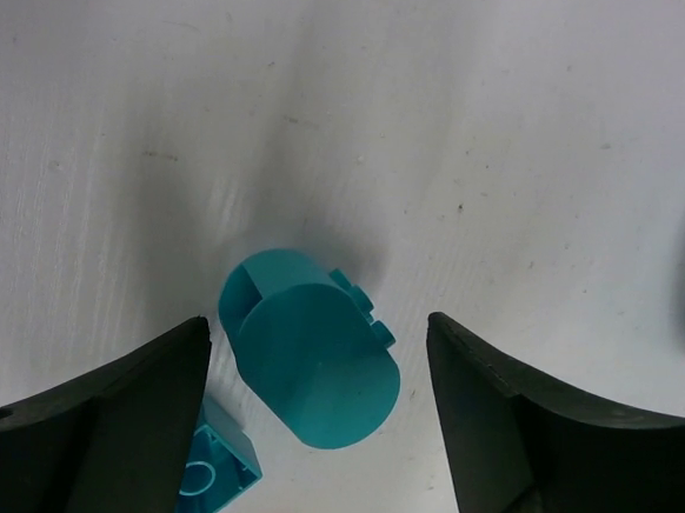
How far apart are the spot at pixel (444, 52) and the spot at pixel (472, 119) in real space, point to point? -> 2.5cm
Find a rounded teal lego and give the pixel. -> (308, 362)
Does this frame include the small teal brick? Return a boolean. -> True
